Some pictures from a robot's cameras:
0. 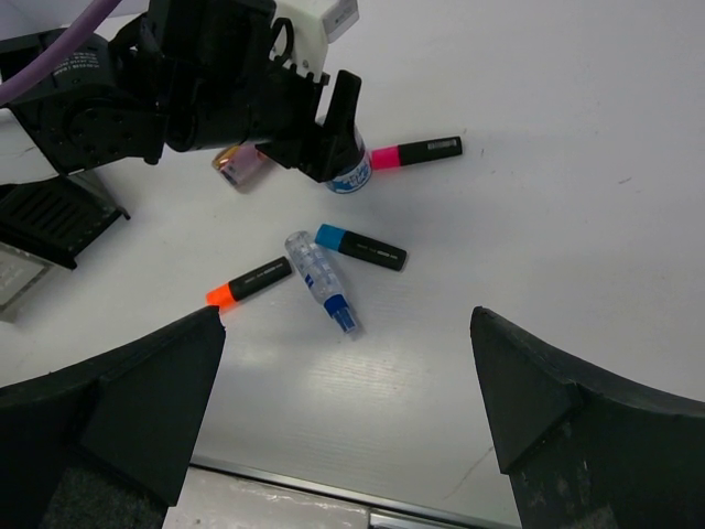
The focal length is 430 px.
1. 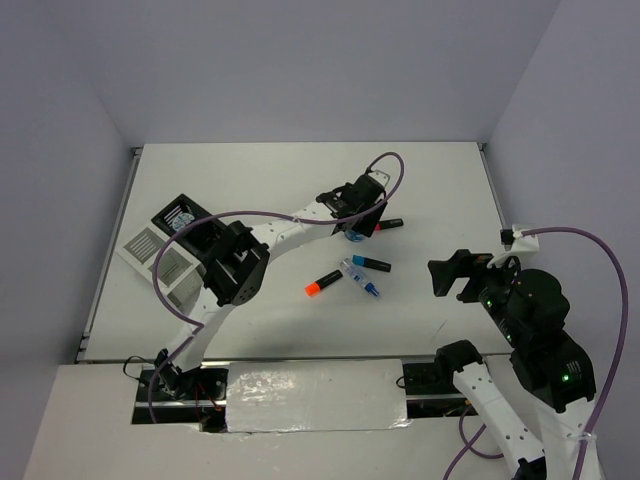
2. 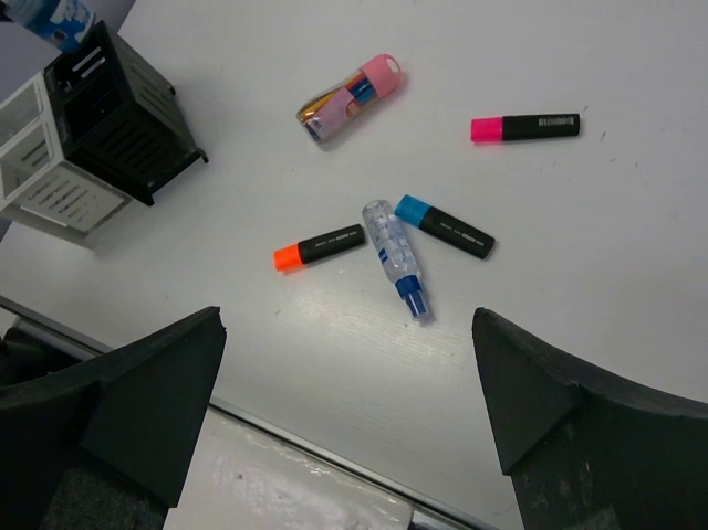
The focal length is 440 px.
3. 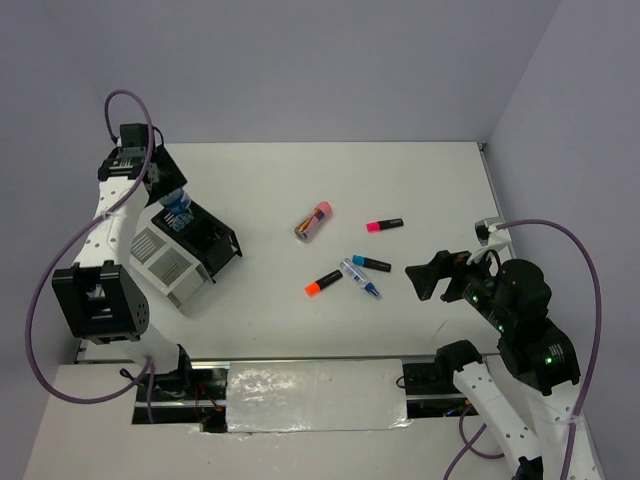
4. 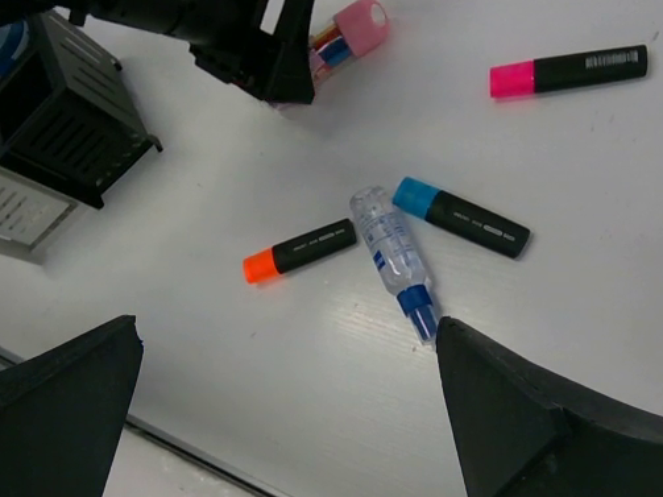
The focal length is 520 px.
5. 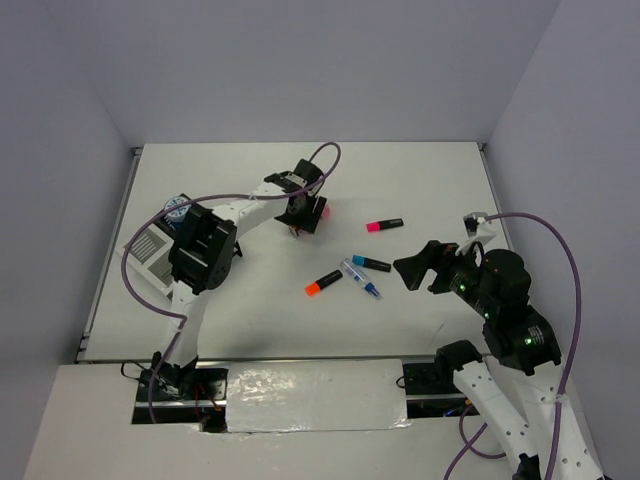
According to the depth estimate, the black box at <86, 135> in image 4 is 52 cm from the camera.
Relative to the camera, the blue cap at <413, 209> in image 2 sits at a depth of 44 cm.
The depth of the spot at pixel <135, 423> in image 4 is 48 cm.
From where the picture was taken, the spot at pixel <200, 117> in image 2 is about 63 cm away.
